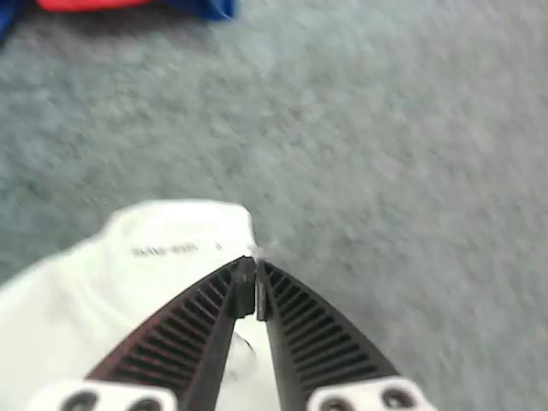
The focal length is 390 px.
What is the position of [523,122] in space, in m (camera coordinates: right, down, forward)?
(0.154, -0.053, 0.248)

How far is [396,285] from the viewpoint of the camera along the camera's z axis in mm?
212

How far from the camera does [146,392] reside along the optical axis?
7.2cm

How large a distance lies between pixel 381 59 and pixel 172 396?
19.6 cm

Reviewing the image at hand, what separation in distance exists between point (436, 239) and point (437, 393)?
87mm

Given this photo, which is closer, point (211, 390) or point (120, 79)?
point (211, 390)

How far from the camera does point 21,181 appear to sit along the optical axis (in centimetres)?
15.4

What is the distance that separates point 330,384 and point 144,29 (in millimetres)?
162

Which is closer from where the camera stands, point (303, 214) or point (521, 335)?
point (303, 214)

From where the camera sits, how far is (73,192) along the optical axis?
0.160m

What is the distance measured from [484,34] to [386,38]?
0.074 metres

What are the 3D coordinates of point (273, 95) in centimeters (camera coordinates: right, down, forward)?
(-0.4, -5.4, 19.0)

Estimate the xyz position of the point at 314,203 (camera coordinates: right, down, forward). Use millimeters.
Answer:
(16, -1, 197)

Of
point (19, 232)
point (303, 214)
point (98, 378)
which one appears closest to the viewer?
point (98, 378)

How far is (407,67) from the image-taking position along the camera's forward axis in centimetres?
21.8

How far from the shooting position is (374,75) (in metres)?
0.210

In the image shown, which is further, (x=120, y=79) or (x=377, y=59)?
(x=377, y=59)

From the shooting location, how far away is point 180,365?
3.32 inches

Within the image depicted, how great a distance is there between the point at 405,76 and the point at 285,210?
0.104 meters

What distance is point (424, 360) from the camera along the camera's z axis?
0.216m

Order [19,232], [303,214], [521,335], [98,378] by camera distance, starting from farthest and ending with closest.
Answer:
[521,335] → [303,214] → [19,232] → [98,378]

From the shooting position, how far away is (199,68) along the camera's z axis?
178 millimetres

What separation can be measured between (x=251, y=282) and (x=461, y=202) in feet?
0.525
